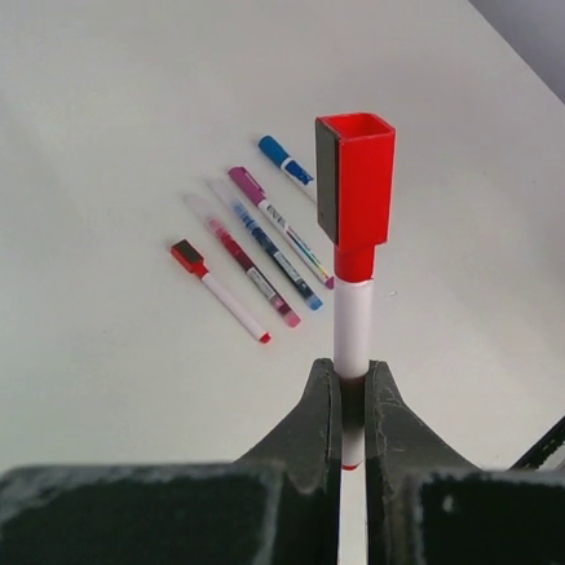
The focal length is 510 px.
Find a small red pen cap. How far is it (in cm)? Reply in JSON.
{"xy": [353, 142], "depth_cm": 8.7}
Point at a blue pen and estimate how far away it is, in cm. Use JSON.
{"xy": [219, 186], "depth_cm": 43.8}
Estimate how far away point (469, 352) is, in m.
0.452
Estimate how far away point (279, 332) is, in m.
0.396
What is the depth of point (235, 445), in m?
0.346
